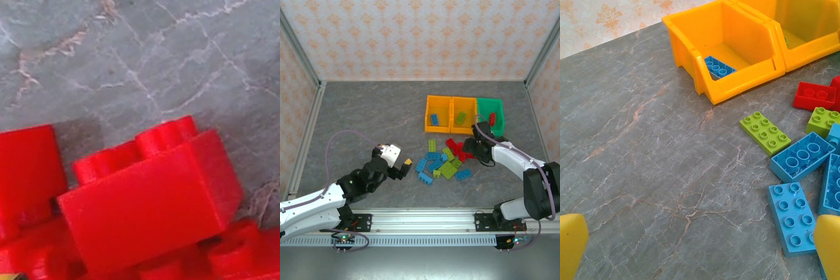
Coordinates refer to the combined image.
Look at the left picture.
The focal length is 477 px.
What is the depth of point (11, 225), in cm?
10.9
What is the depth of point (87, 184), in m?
0.10
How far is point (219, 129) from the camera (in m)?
0.12
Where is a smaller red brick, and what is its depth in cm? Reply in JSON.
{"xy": [153, 201], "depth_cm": 9.5}
